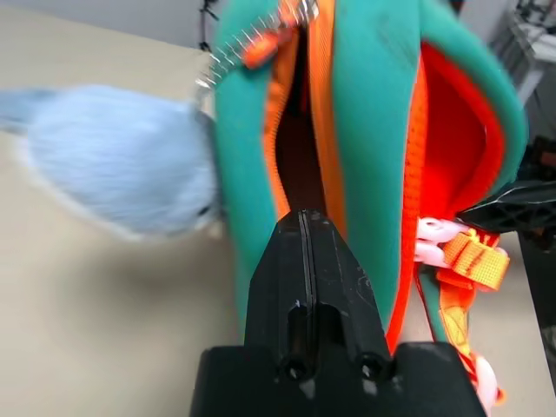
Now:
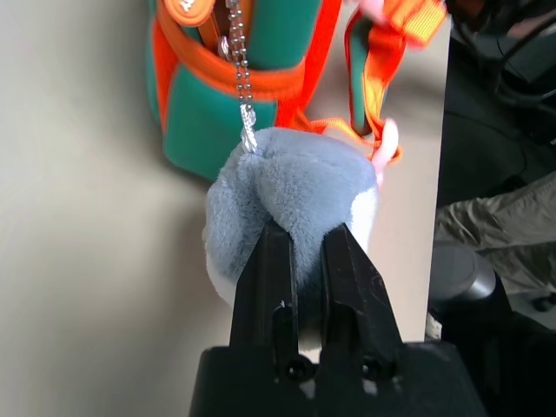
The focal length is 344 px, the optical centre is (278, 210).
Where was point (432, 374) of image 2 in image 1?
on the gripper
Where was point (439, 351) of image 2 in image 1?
on the gripper
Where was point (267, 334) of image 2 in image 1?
on the gripper
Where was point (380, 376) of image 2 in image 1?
on the gripper
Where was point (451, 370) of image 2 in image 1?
on the gripper
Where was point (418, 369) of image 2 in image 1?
on the gripper
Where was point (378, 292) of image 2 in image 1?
on the gripper
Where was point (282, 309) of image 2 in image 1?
on the gripper
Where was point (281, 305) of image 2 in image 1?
on the gripper
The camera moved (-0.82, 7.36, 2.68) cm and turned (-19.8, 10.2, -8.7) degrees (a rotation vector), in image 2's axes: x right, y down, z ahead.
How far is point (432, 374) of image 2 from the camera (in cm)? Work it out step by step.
Same point in image 1: it moves with the camera, so can't triangulate
Estimated depth ~ 5.9 cm
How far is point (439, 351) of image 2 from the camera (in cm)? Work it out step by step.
Same point in image 1: it moves with the camera, so can't triangulate
Estimated depth ~ 6.3 cm
